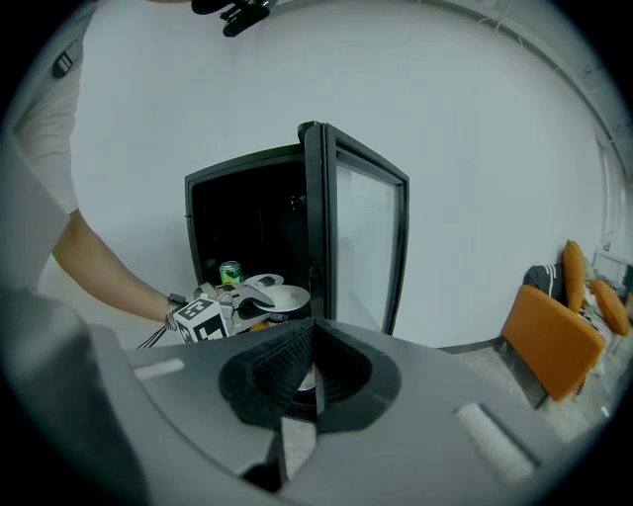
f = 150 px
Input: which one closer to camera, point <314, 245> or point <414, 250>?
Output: point <314, 245>
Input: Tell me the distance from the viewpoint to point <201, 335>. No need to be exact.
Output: 18 centimeters
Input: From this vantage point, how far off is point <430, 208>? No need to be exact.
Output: 57 centimeters
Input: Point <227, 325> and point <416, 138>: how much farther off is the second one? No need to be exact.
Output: 27 centimeters
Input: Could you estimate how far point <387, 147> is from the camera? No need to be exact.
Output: 55 centimeters
